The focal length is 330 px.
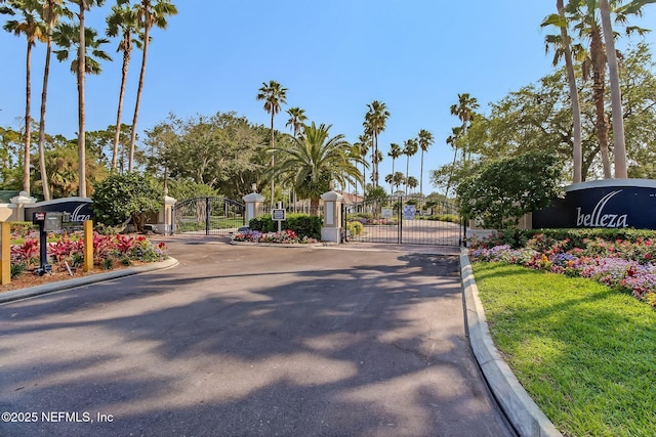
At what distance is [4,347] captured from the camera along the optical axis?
4.01m

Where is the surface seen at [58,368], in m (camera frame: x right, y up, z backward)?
(-2.83, -1.59, -3.49)

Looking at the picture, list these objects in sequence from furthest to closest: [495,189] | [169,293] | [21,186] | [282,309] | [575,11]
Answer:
1. [21,186]
2. [575,11]
3. [495,189]
4. [169,293]
5. [282,309]

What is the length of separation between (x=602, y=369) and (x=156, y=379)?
14.2 feet

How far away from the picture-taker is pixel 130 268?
8.61 m

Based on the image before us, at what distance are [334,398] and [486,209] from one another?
10.3 m

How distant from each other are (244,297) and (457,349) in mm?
3855

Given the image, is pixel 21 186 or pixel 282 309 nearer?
pixel 282 309

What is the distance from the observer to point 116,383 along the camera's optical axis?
3.21 m

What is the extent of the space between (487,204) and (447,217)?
2970cm

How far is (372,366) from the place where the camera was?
3619mm

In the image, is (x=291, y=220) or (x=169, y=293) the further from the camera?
(x=291, y=220)

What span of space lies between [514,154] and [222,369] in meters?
22.7

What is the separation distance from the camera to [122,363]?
11.9 feet

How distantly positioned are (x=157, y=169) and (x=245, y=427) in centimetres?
4187

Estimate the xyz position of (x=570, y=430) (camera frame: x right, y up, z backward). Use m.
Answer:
(1.76, -1.54, -2.40)

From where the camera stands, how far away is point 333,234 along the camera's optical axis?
15820mm

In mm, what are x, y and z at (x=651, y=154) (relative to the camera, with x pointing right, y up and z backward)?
(17337, 3462, -17766)

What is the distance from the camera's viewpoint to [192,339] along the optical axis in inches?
169

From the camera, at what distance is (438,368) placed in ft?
11.9

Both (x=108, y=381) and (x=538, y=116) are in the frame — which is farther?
(x=538, y=116)

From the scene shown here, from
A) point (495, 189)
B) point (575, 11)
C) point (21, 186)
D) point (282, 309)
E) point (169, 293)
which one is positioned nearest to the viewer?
point (282, 309)

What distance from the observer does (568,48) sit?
45.6 ft
